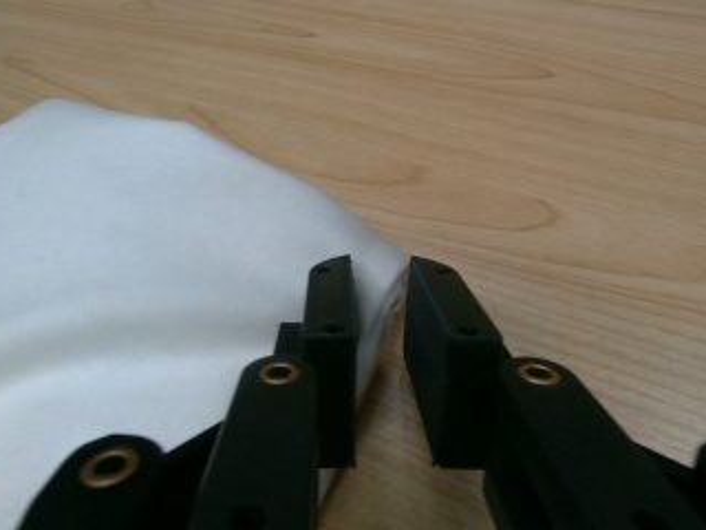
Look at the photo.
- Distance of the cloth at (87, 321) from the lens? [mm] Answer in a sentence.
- Seen from the camera, the cloth at (87, 321) lies at a depth of 97 millimeters.
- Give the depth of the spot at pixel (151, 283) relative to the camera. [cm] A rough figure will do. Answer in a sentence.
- The spot at pixel (151, 283) sits 10 centimeters from the camera.
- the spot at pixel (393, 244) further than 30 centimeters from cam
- No
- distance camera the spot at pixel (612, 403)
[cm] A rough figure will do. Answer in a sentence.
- The spot at pixel (612, 403) is at a depth of 11 centimeters.
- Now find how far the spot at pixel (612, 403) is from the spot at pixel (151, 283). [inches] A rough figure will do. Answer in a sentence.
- In the real scene, the spot at pixel (151, 283) and the spot at pixel (612, 403) are separated by 4 inches, point to point.
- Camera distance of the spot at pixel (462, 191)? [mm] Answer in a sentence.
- In this image, the depth of the spot at pixel (462, 191) is roughly 150 millimeters.
